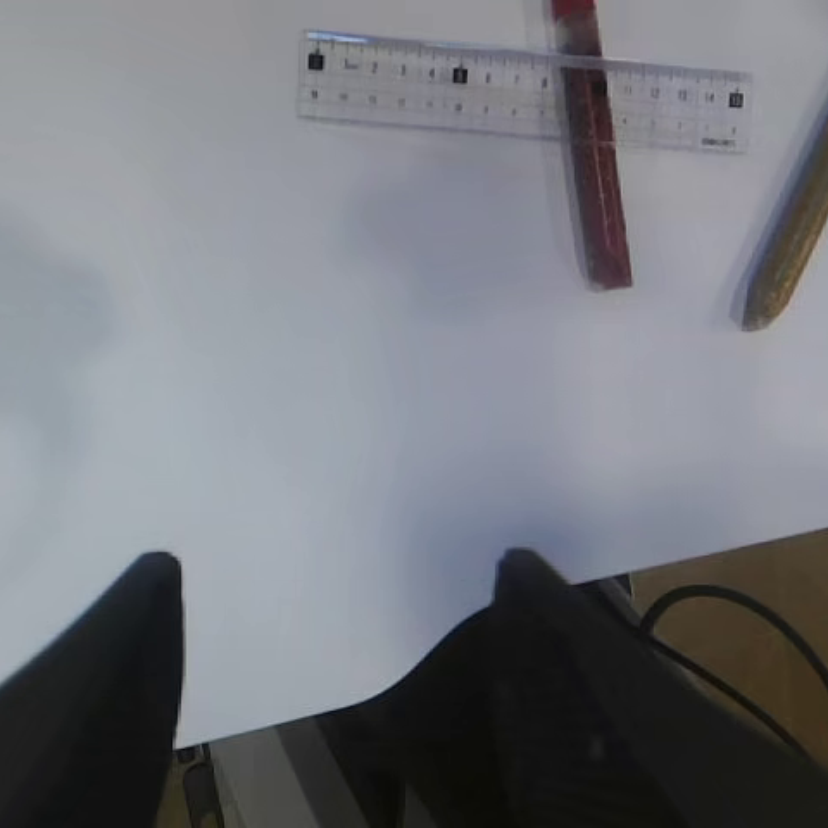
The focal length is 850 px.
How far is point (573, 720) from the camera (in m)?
0.088
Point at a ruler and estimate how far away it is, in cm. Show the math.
Pixel: (359, 78)
Edges: (301, 74), (751, 114)
Span in the image = √((751 − 301)² + (114 − 74)²) = 452 px
Actual span ≈ 16.3 cm
Depth = focal length × actual span / span in the image = 850 × 16.3 / 452 = 30.7 cm
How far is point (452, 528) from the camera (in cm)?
31.5
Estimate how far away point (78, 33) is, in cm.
27.9
